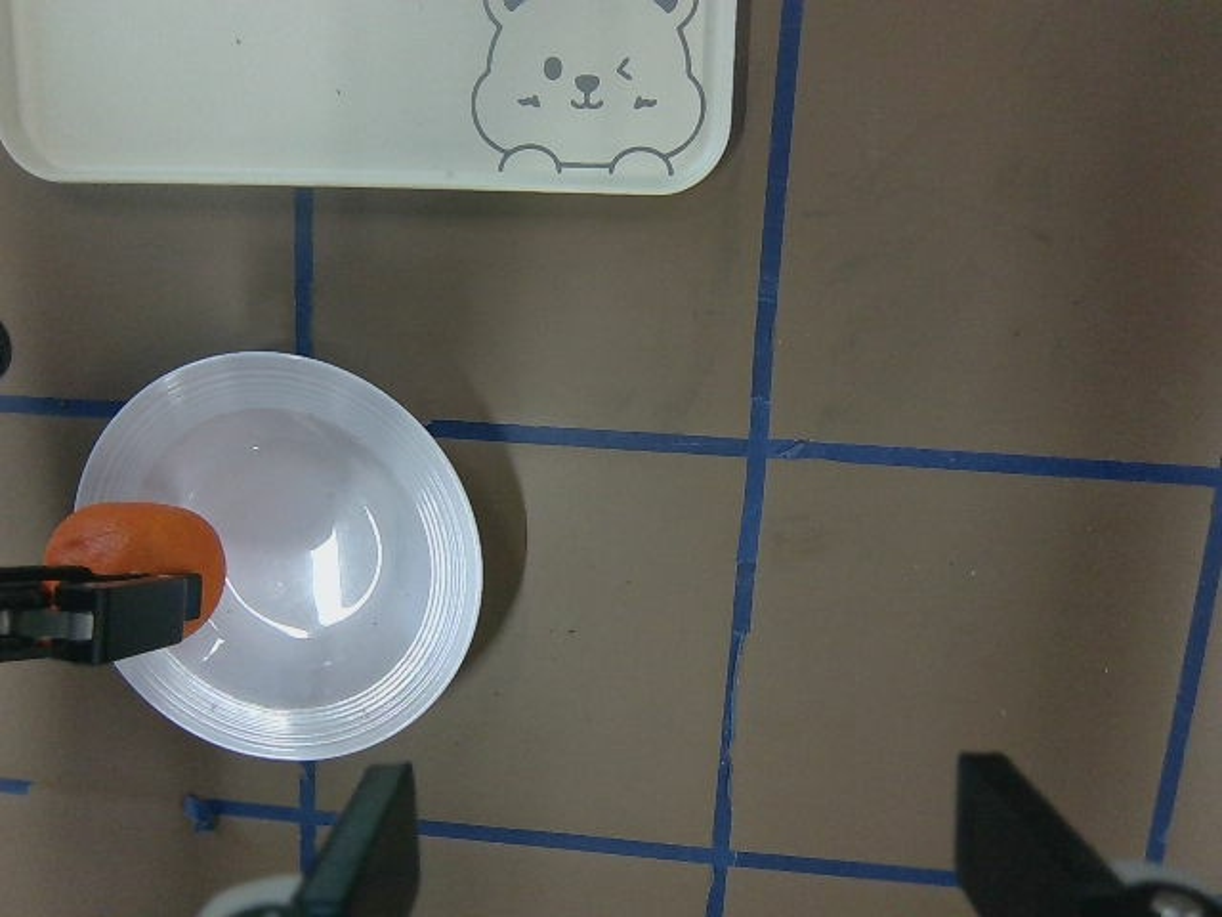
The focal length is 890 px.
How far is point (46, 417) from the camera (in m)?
0.50
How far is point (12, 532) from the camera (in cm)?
51.4
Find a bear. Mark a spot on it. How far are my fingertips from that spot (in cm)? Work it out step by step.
Where the fingertips would meet: at (680, 778), depth ≈ 16.0 cm
Bear: at (587, 85), depth ≈ 44.0 cm
Forward = object depth − fingertip depth = 44.0 − 16.0 = 28.0 cm
Right of the fingertips ≈ -2.6 cm
Down from the fingertips ≈ -24.3 cm
Straight-line distance = √(forward² + right² + down²) = √(28.0² + (-2.6)² + (-24.3)²) = 37.2 cm
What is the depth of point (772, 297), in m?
0.45
